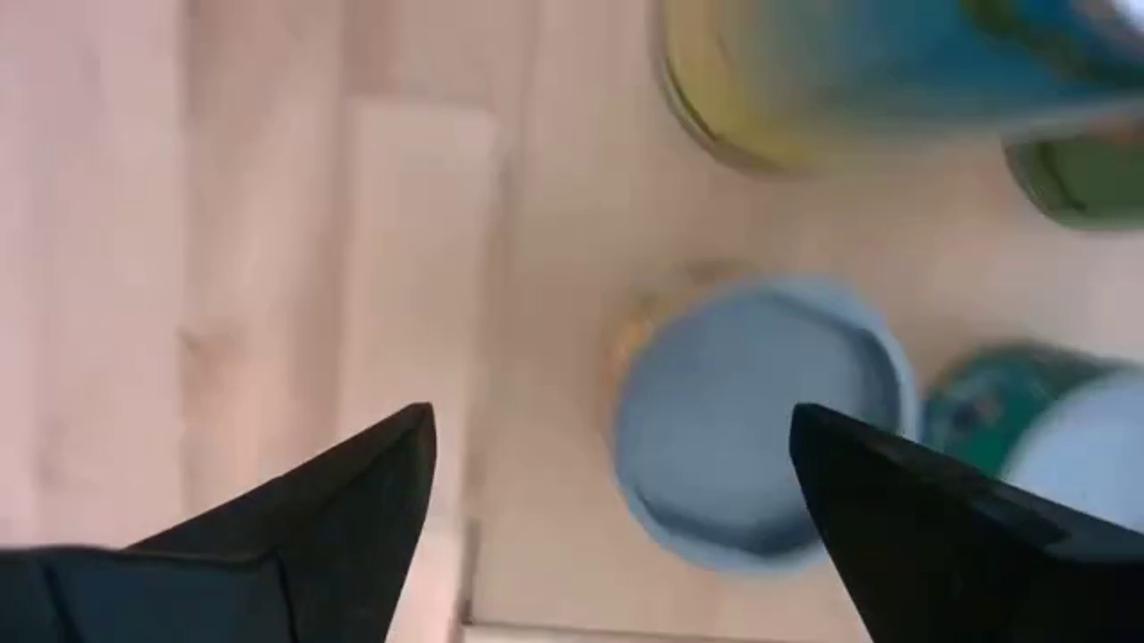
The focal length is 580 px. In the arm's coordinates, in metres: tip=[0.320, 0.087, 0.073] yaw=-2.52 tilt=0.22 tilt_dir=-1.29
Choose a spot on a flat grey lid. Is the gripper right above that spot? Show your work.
Flat grey lid: at (760, 438)
Going straight down, the gripper lands at: (599, 375)
Gap right in the image ~ 0.040 m
Gap up in the image ~ -0.015 m
Image right, in the arm's axes = (cos(yaw), sin(yaw)) = (cos(-2.52), sin(-2.52)) = (-0.813, -0.582)
Image up, in the arm's axes = (-sin(yaw), cos(yaw)) = (0.582, -0.813)
Move = gap right * image right + gap up * image up = 0.040 * (-0.813, -0.582) + (-0.015) * (0.582, -0.813) = (-0.041, -0.011) m
Goal = tip + move = (0.320, 0.087) + (-0.041, -0.011) = (0.279, 0.076) m
Length of the move = sqrt((-0.041)**2 + (-0.011)**2) = 0.042 m
Lined up (within 0.02 m)? 0.042 >= 0.02, so no
